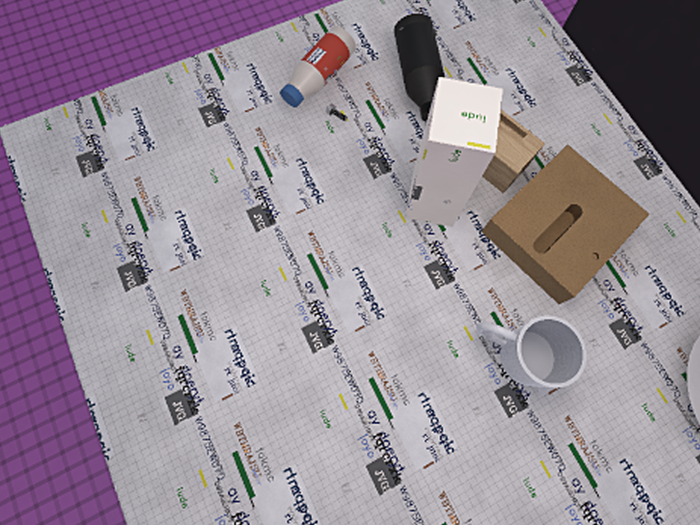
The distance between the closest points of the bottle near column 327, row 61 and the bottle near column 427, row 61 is 0.06 m.
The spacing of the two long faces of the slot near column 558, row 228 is 0.02 m.
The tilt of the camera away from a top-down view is 15 degrees.
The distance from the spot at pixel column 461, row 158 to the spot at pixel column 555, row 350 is 0.27 m.
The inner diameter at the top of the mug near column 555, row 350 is 0.07 m.
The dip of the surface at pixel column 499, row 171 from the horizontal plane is 89 degrees.
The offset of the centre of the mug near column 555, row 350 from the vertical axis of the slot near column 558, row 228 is 0.15 m.
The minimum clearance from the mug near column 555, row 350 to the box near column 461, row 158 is 0.13 m.
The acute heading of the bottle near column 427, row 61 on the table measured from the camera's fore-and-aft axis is 8 degrees.
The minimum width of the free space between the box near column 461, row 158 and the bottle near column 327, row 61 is 0.17 m.
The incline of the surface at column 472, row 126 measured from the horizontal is 0 degrees.
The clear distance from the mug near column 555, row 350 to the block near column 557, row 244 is 0.04 m.
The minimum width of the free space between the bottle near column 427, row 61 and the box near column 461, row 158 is 0.07 m.
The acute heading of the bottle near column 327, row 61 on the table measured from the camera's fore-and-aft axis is 36 degrees.
